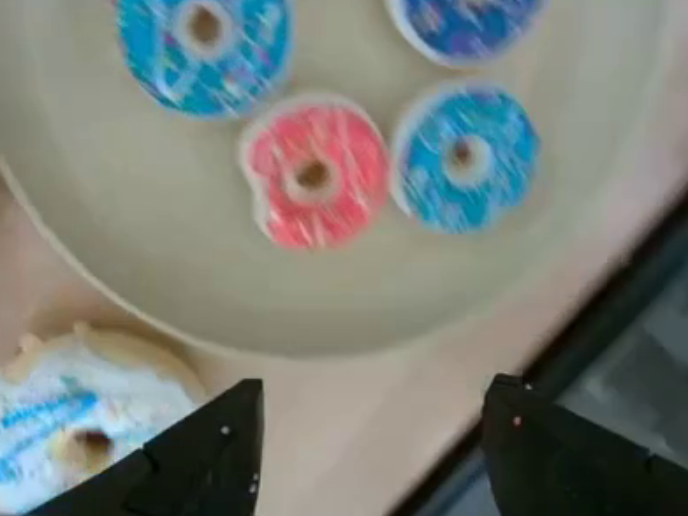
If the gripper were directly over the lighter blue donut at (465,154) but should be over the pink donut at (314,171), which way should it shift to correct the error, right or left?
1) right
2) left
2
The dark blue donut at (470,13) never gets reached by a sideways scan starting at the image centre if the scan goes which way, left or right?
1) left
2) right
1
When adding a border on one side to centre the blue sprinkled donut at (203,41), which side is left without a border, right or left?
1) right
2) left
1
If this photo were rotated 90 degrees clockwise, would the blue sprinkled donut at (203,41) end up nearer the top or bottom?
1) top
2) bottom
1
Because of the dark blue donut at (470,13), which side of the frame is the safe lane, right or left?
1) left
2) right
1
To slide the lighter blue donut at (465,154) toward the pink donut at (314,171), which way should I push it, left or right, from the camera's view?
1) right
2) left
2
